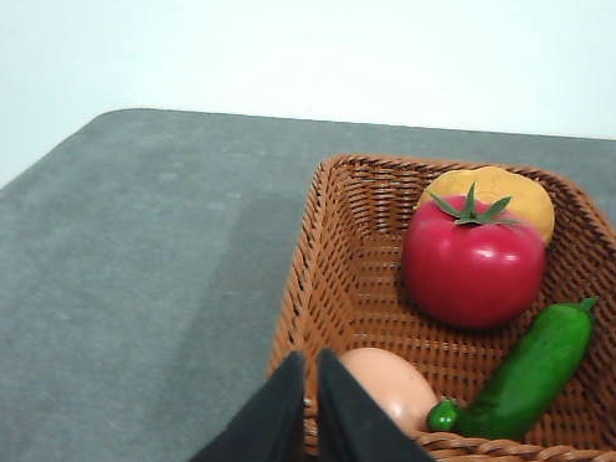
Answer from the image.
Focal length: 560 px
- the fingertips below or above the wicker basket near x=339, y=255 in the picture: below
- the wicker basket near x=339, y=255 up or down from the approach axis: down
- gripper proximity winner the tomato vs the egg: egg
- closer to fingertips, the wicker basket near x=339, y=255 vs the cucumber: cucumber
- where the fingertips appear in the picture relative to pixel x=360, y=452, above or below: above
